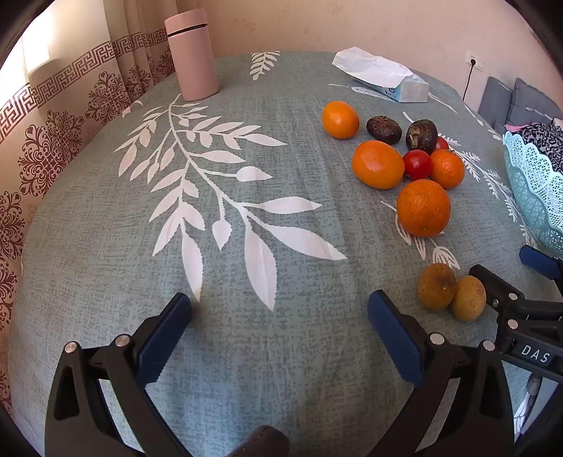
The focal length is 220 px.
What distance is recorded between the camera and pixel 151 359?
0.205 feet

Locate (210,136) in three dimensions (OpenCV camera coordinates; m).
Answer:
(-0.072, -0.102, 0.207)

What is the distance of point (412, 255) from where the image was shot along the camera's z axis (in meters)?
0.12

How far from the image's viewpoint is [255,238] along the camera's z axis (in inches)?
5.29

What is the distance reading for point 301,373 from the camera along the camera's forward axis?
3.47 inches

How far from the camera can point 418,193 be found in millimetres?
112

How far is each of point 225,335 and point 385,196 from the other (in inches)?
5.74

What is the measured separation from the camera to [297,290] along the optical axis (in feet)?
0.38

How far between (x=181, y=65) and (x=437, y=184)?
0.36 metres

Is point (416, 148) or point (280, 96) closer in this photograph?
point (416, 148)

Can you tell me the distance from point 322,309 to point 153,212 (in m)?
0.14

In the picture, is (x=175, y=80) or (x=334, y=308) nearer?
(x=334, y=308)

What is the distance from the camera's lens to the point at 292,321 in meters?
0.10

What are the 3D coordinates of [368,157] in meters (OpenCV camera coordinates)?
(0.066, -0.055, 0.142)

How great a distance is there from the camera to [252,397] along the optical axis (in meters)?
0.08

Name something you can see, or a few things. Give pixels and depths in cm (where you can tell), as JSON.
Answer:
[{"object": "pink cylindrical flask", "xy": [192, 53]}, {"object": "tissue pack", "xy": [387, 76], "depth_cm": 23.4}, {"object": "light-blue lattice basket", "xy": [535, 186]}]

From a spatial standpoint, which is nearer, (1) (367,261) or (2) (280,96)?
(1) (367,261)

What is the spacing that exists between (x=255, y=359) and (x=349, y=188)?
133 millimetres
